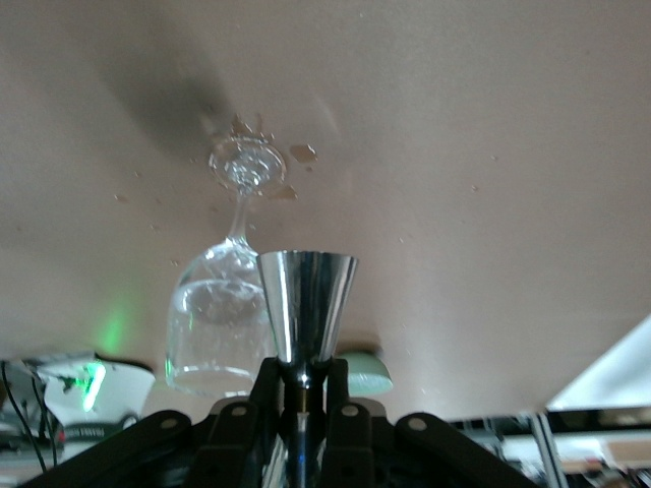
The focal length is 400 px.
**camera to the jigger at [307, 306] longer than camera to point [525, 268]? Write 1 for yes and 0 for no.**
0

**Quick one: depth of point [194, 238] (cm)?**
44.9

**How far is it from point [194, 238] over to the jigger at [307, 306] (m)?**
0.339

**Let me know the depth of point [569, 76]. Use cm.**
29.0

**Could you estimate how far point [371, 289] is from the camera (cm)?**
55.5

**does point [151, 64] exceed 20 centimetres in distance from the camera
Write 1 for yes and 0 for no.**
1

